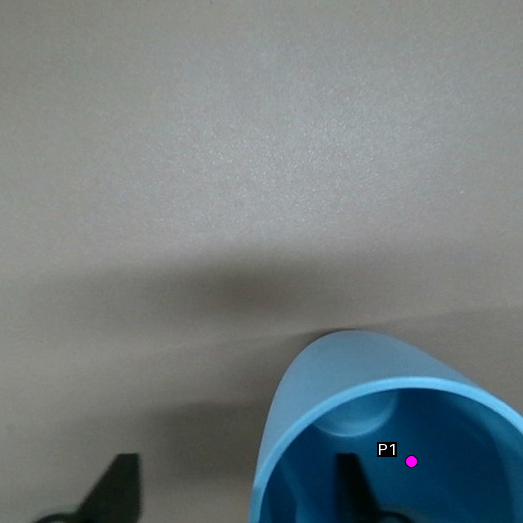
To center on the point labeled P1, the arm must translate right.
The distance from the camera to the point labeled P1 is 197 millimetres.
